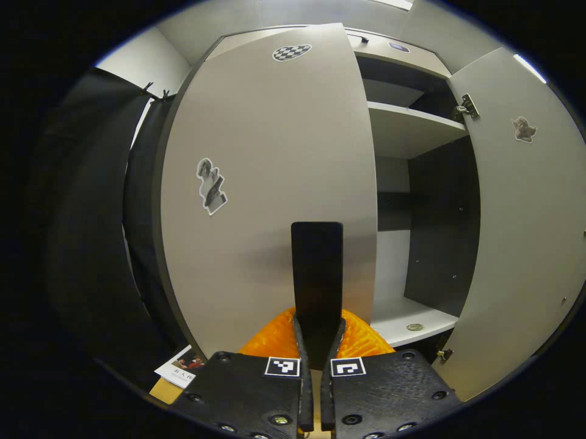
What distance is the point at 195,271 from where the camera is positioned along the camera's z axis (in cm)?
21.6

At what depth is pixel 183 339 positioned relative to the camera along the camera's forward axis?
1.692 ft

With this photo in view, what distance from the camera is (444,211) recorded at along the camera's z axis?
1.067ft

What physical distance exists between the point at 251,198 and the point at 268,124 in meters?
0.103

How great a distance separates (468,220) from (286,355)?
37.0cm

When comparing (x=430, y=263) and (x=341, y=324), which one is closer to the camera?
(x=341, y=324)

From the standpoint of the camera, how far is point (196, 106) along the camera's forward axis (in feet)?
0.670

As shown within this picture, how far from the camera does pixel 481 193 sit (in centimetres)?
19.9

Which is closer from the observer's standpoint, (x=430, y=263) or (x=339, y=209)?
(x=339, y=209)

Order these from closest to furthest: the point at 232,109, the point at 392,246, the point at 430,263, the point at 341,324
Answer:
the point at 341,324 < the point at 232,109 < the point at 430,263 < the point at 392,246

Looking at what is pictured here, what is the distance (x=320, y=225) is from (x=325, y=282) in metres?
0.041

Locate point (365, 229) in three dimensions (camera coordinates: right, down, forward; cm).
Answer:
(8.4, 1.3, 21.4)

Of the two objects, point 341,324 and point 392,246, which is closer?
point 341,324

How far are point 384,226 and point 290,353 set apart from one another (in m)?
0.487

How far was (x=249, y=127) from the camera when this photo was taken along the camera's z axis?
0.681ft

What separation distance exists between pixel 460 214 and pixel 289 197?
0.326 meters

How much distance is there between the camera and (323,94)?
0.679 feet

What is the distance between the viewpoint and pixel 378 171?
480 mm

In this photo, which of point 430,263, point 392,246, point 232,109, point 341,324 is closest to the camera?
point 341,324

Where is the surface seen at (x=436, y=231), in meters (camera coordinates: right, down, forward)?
(0.323, 0.032, 0.355)

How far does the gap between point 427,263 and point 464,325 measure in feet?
0.702

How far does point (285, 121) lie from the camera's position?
0.208 metres

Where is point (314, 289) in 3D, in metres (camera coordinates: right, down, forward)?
(0.013, 0.051, 0.117)
